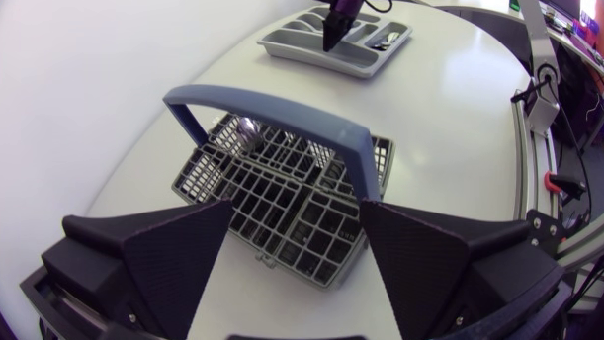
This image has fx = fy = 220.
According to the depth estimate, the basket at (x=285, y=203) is 202 mm from the camera.
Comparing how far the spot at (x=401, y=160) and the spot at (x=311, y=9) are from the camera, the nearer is the spot at (x=401, y=160).
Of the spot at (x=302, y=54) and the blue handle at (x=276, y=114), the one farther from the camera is the spot at (x=302, y=54).
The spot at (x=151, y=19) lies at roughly 433 mm from the camera.
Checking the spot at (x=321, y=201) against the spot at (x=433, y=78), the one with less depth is the spot at (x=321, y=201).
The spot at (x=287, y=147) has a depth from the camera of 228 mm.
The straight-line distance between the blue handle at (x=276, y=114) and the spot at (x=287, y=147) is 111 mm.
